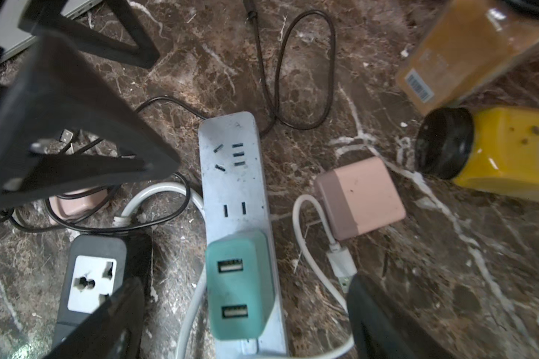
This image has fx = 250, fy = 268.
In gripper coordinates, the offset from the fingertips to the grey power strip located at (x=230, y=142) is 0.5 inches to the left, 0.5 inches up and 3.9 inches forward.
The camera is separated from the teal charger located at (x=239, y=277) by 4.5 inches.
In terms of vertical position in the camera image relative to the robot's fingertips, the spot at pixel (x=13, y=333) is further down.
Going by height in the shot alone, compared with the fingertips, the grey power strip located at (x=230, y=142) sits higher.
